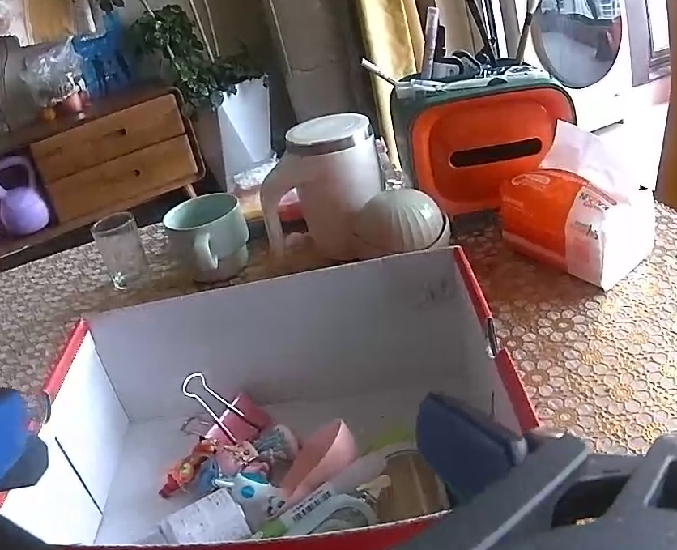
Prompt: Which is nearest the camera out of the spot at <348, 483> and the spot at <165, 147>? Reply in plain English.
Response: the spot at <348, 483>

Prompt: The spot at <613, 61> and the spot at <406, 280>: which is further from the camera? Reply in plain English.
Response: The spot at <613, 61> lies farther out.

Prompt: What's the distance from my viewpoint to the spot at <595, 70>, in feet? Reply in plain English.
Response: Estimated at 7 ft.

